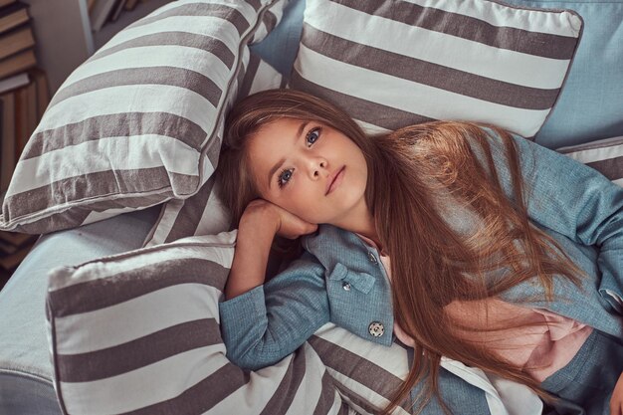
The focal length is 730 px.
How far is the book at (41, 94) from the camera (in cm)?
178.2
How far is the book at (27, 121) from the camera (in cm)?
174.7
